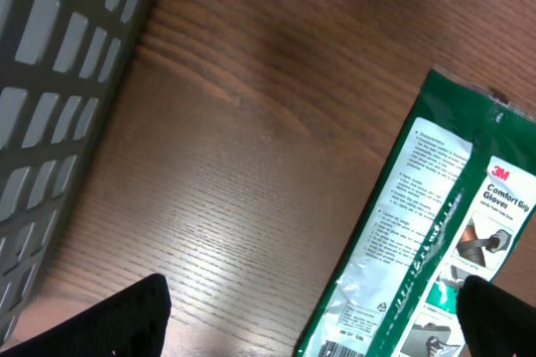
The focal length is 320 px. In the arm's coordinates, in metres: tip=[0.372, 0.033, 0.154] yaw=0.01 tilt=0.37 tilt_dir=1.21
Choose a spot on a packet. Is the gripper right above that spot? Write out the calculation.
Packet: pixel (474, 154)
Going straight down, the gripper lands at: (281, 199)
Offset right in the image ≈ 0.151 m
Offset up in the image ≈ 0.037 m
Image right, in the arm's axes = (cos(yaw), sin(yaw)) = (cos(0.01), sin(0.01)) = (1.000, 0.010)
Image up, in the arm's axes = (-sin(yaw), cos(yaw)) = (-0.010, 1.000)
Move = offset right * image right + offset up * image up = 0.151 * (1.000, 0.010) + 0.037 * (-0.010, 1.000) = (0.151, 0.039) m
Goal = tip + move = (0.372, 0.033) + (0.151, 0.039) = (0.523, 0.072) m
Length of the move = sqrt(0.151^2 + 0.039^2) = 0.156 m
Lined up (within 0.02 m)? 0.156 >= 0.02, so no
